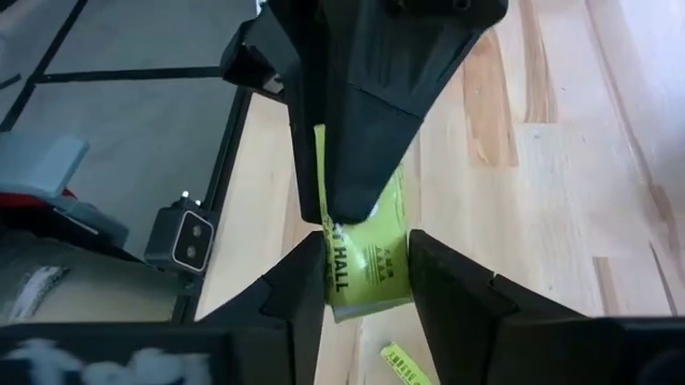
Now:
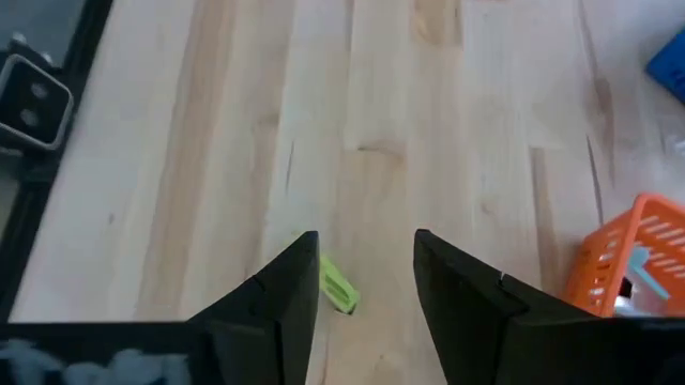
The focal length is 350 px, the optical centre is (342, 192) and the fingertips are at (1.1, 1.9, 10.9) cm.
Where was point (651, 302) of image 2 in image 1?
out of view
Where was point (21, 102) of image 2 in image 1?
[187, 241]
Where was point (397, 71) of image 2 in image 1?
[461, 191]
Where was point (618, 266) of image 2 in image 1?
out of view
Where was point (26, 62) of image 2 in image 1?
[191, 213]
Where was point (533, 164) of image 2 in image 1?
[598, 273]
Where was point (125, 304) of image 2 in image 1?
out of view
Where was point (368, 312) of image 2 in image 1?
out of view
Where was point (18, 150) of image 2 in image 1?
[177, 272]
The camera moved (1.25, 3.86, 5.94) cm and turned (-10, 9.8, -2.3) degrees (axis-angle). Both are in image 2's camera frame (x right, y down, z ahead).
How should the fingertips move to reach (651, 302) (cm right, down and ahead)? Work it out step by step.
Match in image 1: out of view, so can't triangulate
Depth ~ 20.1 cm
Right of the camera ~ 18.0 cm
Down from the camera ~ 6.4 cm
Offset = (right, down, depth) - fingertips = (18.0, 6.4, 20.1) - (1.1, 1.9, 10.9) = (16.9, 4.5, 9.2) cm
If I closed now, would that point be between the fingertips? no
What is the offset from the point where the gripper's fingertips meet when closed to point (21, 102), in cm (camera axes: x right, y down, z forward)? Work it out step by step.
Match in image 1: (187, 241)
Lens distortion: small
With the camera's turn undone = (187, 241) rotated by (10, -9.8, 2.3) degrees = (109, 173)
Disparity in x = 109 - 21 = 88 px
Pixels from centre = 109 - 342 = -233 px
Depth = (focal length * move right - pixels from centre * move ahead) / disparity = (350 * 1.25 - (-233) * 5.94) / 88 = (437.5 - (-1384.02)) / 88 = 1821.52 / 88 = 20.7 cm
Right of the camera ~ -19.2 cm
Down from the camera ~ -5.4 cm
Offset = (right, down, depth) - fingertips = (-19.2, -5.4, 20.7) - (1.1, 1.9, 10.9) = (-20.3, -7.3, 9.8) cm
If I closed now, would that point be between the fingertips? no
